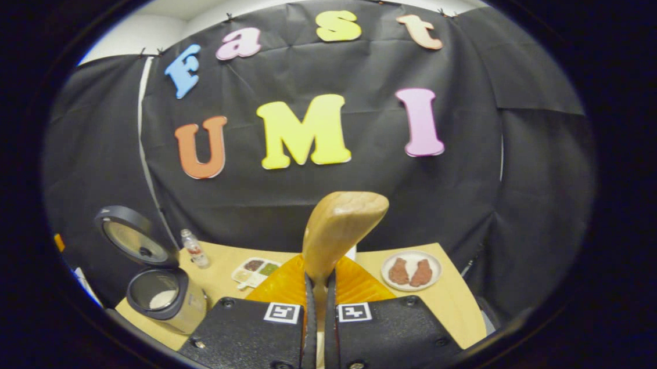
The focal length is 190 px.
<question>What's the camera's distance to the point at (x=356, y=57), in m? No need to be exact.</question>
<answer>0.59 m</answer>
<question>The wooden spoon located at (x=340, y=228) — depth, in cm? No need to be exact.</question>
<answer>9 cm</answer>
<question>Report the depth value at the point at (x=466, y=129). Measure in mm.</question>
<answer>611 mm</answer>
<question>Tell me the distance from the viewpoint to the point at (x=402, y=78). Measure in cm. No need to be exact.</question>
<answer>60 cm</answer>
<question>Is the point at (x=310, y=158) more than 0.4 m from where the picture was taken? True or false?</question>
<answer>true</answer>
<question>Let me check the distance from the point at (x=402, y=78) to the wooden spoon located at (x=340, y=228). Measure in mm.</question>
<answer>781 mm</answer>
